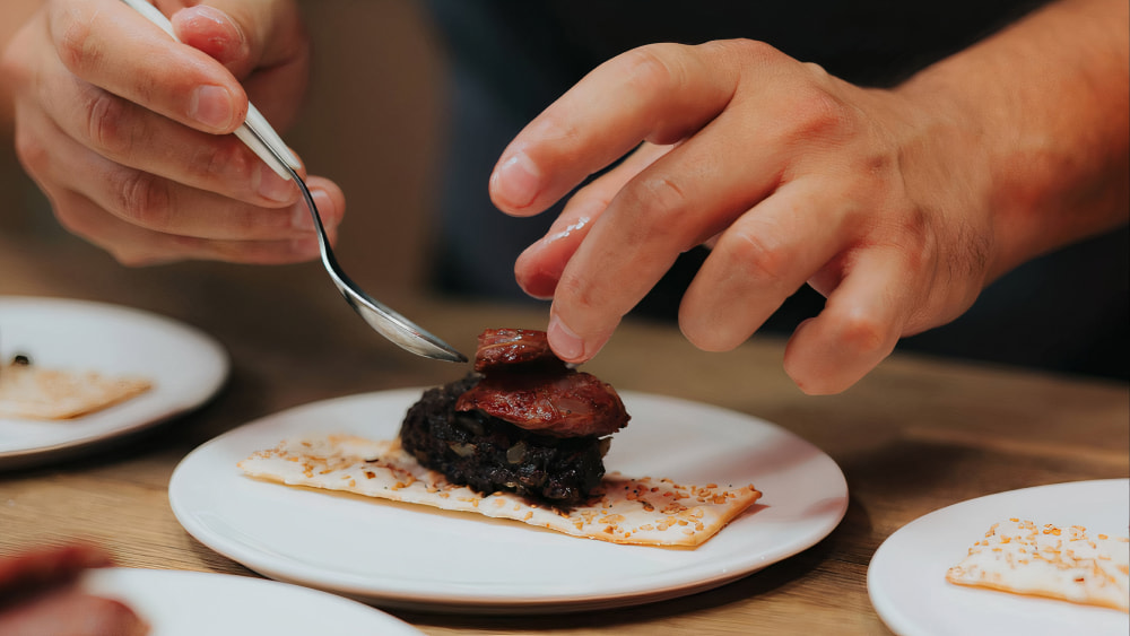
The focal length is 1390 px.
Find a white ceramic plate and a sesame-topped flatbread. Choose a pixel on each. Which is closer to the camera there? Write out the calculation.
White ceramic plate: at (502, 547), depth ~ 40.5 cm
Sesame-topped flatbread: at (429, 489), depth ~ 44.7 cm
Comparison: 40.5 < 44.7
Closer to the camera: white ceramic plate
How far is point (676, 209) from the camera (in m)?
0.394
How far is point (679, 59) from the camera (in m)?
0.397
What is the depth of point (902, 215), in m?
0.417
